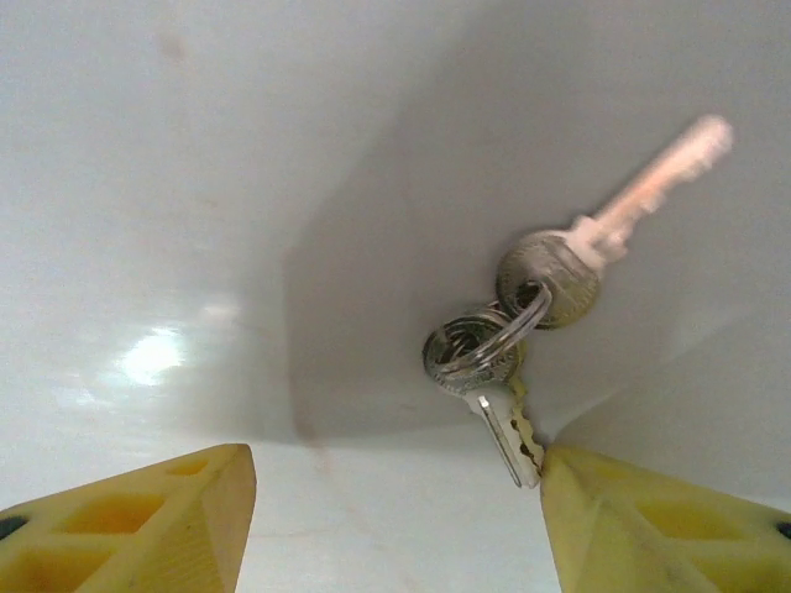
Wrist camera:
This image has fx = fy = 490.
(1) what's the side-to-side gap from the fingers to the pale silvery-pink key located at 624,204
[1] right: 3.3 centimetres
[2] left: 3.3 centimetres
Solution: [1]
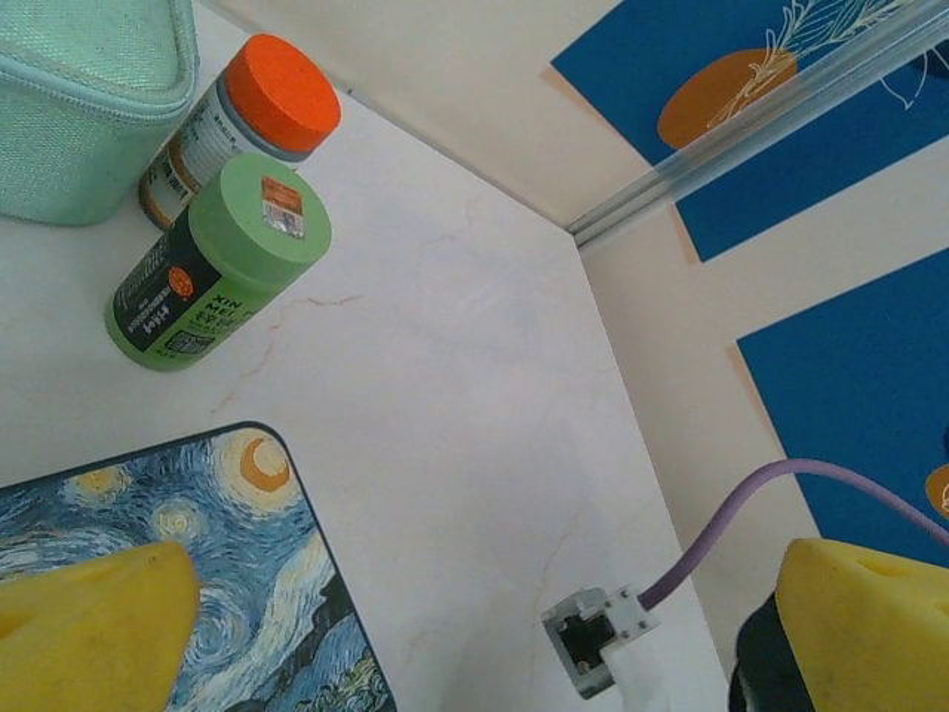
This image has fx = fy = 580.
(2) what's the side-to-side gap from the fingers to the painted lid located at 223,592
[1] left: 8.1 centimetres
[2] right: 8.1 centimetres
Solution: [1]
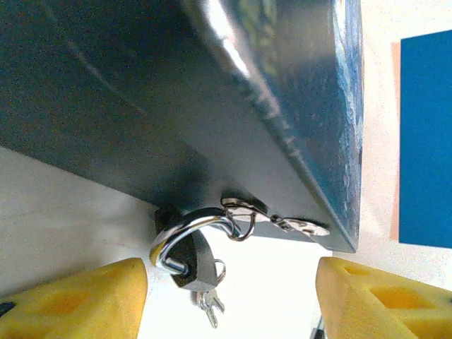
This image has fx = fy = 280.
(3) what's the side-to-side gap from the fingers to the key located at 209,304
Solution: Left: 1.1 centimetres
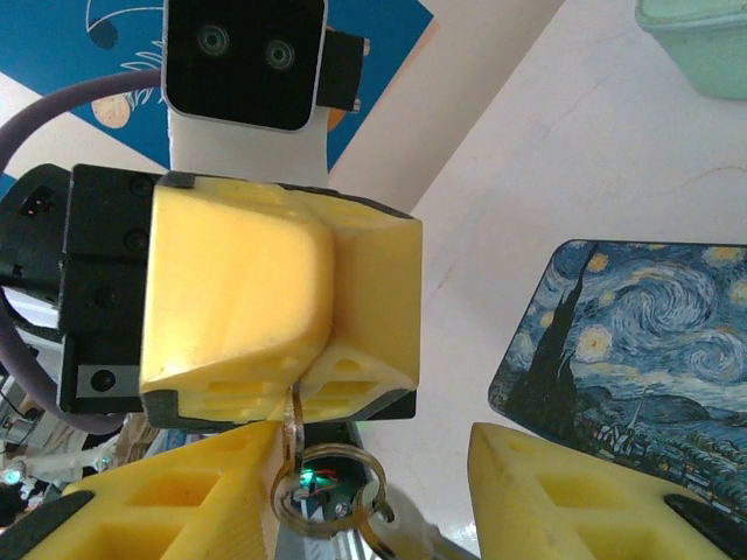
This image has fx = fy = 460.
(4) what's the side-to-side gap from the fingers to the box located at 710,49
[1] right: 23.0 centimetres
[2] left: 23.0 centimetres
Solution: [1]
